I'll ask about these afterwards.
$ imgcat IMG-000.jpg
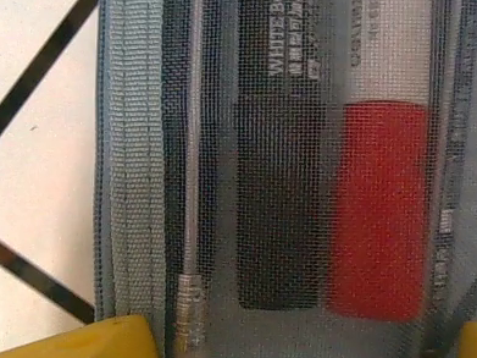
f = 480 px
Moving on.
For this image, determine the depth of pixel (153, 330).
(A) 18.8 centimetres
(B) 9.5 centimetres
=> (B) 9.5 centimetres
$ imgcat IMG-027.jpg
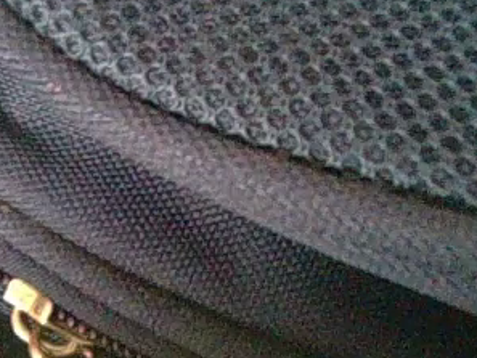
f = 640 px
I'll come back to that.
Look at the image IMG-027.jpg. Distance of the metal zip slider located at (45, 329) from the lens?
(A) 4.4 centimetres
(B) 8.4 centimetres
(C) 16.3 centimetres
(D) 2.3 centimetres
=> (B) 8.4 centimetres
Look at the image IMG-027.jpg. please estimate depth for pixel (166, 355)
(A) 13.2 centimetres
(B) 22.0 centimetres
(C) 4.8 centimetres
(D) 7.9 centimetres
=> (D) 7.9 centimetres
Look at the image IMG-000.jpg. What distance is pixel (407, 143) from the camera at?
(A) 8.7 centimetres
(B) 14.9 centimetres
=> (A) 8.7 centimetres
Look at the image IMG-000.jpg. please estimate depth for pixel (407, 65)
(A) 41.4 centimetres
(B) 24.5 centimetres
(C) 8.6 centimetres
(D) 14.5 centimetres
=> (C) 8.6 centimetres
